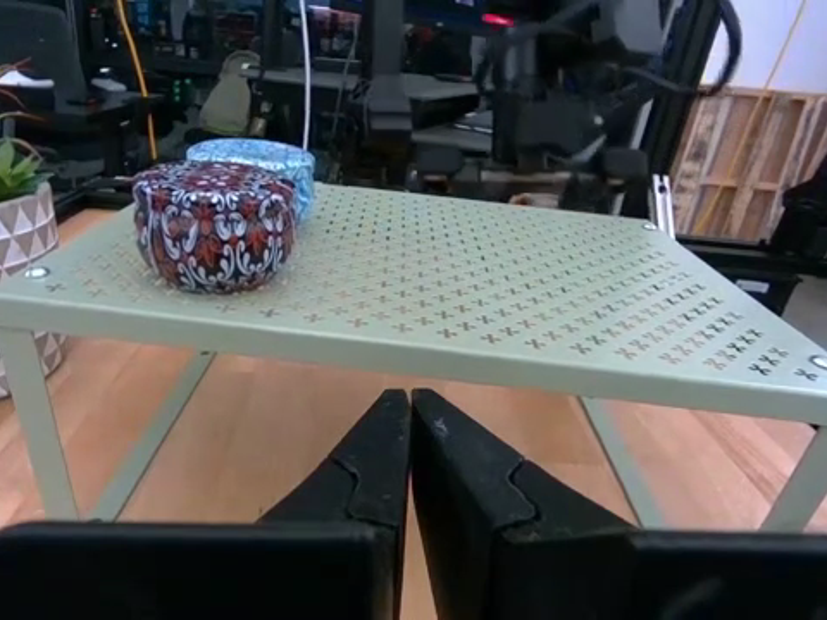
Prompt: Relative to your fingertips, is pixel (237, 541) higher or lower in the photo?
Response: In the photo, pixel (237, 541) appears lower than the fingertips.

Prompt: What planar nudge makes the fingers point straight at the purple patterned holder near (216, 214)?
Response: Roughly 55 mm left and 24 mm up.

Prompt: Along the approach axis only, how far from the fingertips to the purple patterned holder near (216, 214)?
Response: Still 86 mm.

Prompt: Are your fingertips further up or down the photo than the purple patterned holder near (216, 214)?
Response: In the photo, the fingertips appear further down.

